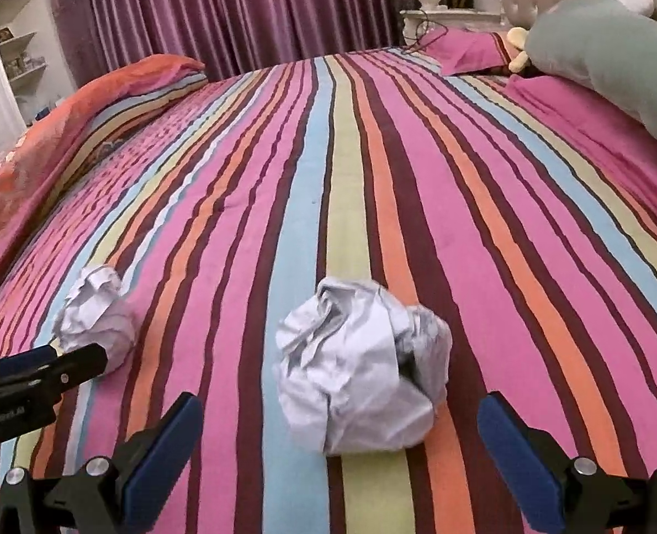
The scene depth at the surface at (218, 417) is 165 mm.
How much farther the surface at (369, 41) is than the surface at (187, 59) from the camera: 915 mm.
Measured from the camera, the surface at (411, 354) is 114 mm away.
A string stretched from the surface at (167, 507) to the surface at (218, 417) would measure 61 mm.
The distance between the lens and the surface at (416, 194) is 282 mm.
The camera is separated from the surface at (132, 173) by 503 mm.
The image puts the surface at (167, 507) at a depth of 129 mm.
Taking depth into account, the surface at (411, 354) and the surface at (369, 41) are 2507 mm apart.
